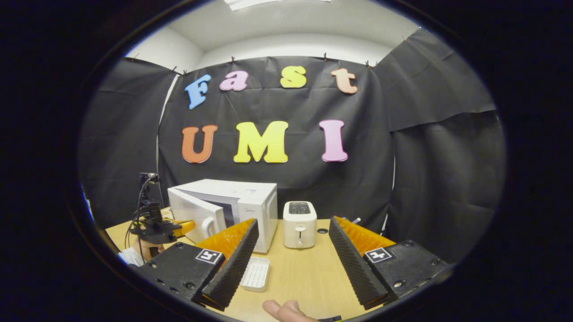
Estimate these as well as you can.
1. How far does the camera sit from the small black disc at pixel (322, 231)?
Approx. 62.3 centimetres.
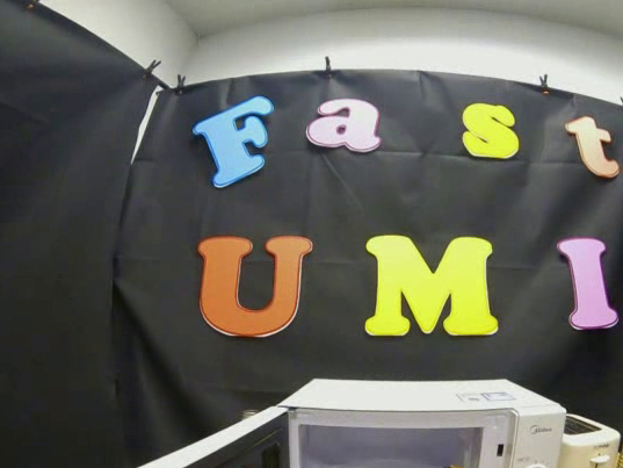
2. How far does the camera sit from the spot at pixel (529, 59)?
Approx. 119.6 centimetres.
